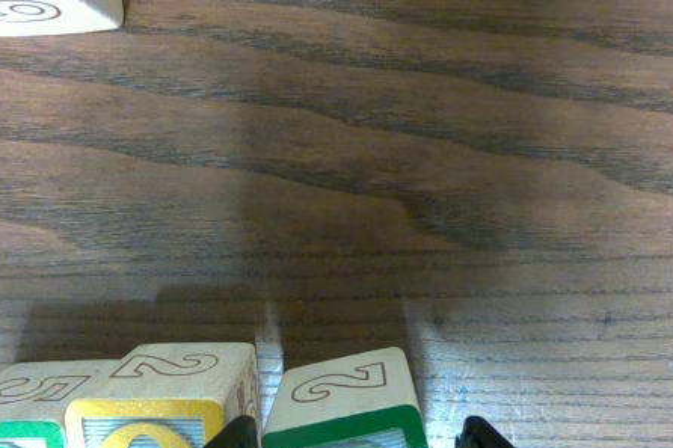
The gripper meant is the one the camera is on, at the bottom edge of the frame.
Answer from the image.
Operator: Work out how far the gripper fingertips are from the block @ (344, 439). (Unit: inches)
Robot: 0.4 in
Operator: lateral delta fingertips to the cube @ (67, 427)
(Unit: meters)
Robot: left by 0.052 m
